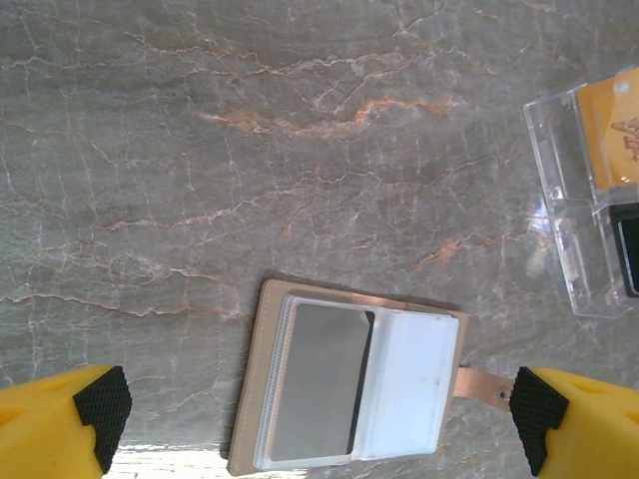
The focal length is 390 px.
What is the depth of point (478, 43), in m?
0.287
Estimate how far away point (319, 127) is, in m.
0.228
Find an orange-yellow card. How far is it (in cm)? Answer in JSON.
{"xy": [609, 102], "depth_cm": 29.6}
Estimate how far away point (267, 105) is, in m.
0.213
